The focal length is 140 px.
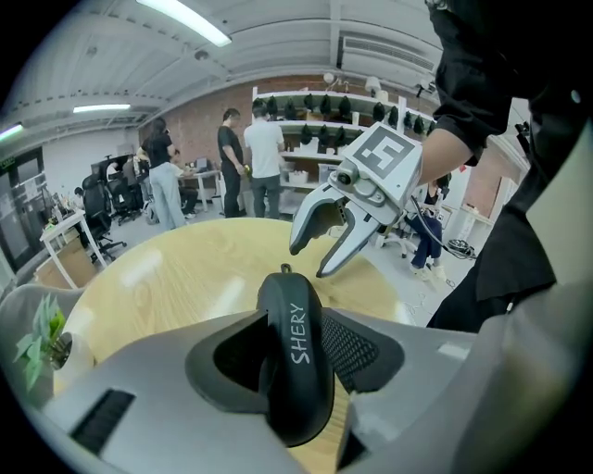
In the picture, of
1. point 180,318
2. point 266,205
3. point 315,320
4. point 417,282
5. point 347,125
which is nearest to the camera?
point 315,320

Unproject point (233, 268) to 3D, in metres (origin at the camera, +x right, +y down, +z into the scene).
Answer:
(-0.104, 0.049, 0.226)

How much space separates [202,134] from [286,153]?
228.5 cm

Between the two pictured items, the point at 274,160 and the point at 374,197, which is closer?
the point at 374,197

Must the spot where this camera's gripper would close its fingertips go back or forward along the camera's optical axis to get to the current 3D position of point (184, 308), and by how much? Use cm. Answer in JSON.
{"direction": "forward", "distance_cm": 3.8}

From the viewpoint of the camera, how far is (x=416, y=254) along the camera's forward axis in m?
1.12

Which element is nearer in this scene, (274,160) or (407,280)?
(407,280)

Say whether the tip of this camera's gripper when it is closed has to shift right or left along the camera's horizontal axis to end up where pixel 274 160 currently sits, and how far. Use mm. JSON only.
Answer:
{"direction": "left", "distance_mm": 244}

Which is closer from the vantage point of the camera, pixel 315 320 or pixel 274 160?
pixel 315 320

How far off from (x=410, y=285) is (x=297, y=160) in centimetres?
238.1

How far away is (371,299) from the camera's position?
0.599ft

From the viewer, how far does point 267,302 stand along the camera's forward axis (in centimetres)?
11.6

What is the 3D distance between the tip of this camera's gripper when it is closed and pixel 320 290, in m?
0.10

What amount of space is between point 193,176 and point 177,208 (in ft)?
2.95

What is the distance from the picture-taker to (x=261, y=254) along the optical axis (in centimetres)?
26.6

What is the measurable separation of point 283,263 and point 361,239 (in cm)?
13.8

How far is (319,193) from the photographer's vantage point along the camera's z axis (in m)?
0.18

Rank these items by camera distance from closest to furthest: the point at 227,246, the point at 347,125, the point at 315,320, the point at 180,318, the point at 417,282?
the point at 315,320, the point at 180,318, the point at 227,246, the point at 417,282, the point at 347,125

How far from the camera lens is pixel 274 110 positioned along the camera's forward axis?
1.51 m

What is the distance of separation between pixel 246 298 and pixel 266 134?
1730 millimetres

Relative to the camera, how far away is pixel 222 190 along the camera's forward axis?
2314mm

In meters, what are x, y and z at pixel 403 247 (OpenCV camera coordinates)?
(1.366, 0.100, 1.501)

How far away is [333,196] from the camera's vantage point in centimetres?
17.7

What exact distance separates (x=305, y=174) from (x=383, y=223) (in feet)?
6.57

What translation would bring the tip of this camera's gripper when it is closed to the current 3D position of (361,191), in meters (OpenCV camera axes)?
(0.071, -0.111, 0.041)

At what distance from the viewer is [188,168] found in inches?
105.20

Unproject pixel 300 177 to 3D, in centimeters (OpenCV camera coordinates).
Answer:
(8.8, -91.2, 194.0)
